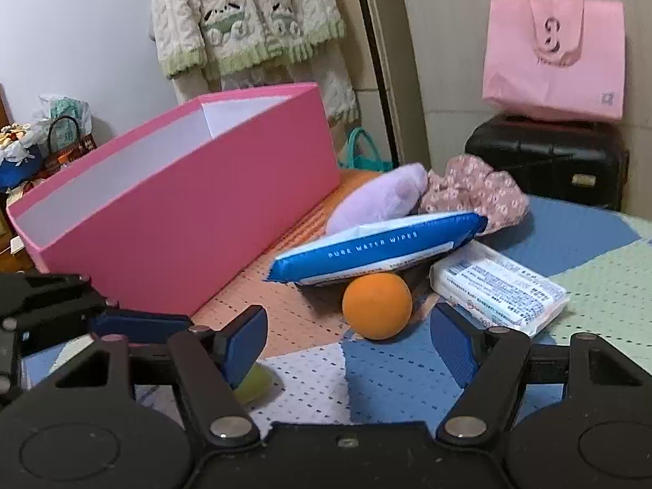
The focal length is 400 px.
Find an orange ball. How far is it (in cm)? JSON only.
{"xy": [378, 305], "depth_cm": 21.6}
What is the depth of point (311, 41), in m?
1.096
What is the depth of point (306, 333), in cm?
24.6
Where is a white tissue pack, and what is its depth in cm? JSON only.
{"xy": [498, 286], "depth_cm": 21.2}
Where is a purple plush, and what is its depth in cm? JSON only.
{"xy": [381, 200], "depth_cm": 26.2}
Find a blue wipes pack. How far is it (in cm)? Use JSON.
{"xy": [381, 254], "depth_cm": 22.2}
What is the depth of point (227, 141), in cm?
28.6
